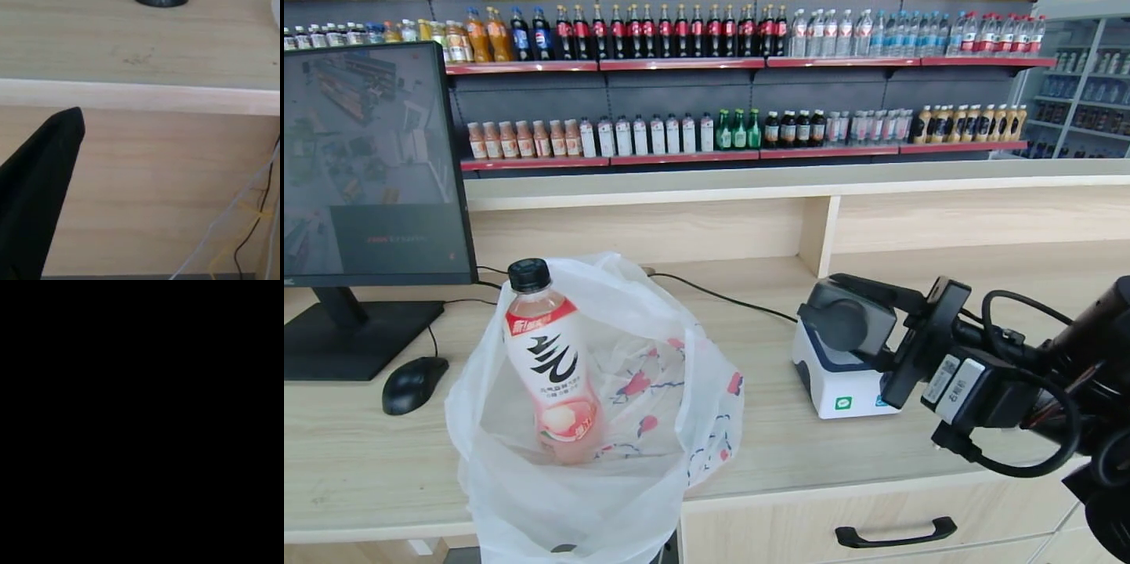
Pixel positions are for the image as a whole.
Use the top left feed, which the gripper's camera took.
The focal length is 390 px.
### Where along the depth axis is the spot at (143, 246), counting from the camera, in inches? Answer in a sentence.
The range from the camera to the spot at (143, 246) is 42.4 inches.

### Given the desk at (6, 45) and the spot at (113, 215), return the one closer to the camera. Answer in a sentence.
Out of the desk at (6, 45) and the spot at (113, 215), closest to the camera is the desk at (6, 45).

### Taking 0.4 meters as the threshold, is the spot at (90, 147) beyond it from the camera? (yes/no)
yes

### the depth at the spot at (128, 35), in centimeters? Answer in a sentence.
The spot at (128, 35) has a depth from the camera of 28.9 centimeters.

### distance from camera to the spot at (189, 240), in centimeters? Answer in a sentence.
From the lens, the spot at (189, 240) is about 105.2 centimeters away.

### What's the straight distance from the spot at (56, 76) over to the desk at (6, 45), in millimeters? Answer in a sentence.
The vector from the spot at (56, 76) to the desk at (6, 45) has a length of 57 millimeters.

